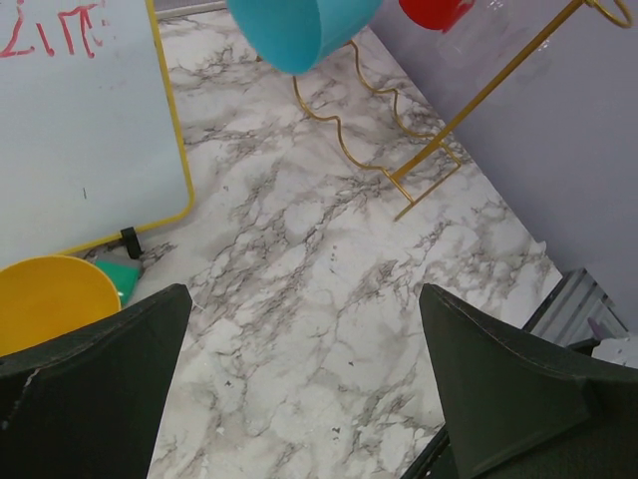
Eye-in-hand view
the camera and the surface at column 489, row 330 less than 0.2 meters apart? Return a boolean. true
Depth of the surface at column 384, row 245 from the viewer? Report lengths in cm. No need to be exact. 58
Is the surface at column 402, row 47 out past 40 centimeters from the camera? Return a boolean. true
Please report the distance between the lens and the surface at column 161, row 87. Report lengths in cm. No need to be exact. 37
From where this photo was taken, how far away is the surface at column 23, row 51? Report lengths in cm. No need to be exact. 30
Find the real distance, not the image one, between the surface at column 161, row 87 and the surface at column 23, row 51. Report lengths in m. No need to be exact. 0.11
